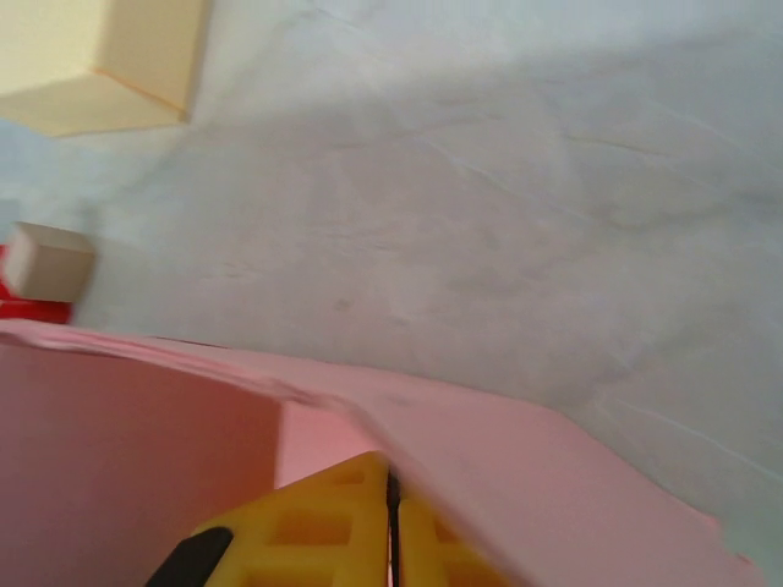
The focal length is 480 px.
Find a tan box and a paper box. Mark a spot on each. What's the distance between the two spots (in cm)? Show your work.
Tan box: at (47, 263), depth ~ 23.6 cm
Paper box: at (88, 66), depth ~ 18.8 cm
Difference across the image ~ 9.0 cm
Depth difference = 23.6 - 18.8 = 4.8 cm
Total distance = sqrt(difference across the image**2 + depth difference**2) = sqrt(9.0**2 + 4.8**2) = 10.2 cm
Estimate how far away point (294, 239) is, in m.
0.174
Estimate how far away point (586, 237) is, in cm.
11.8
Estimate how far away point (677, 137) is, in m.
0.109
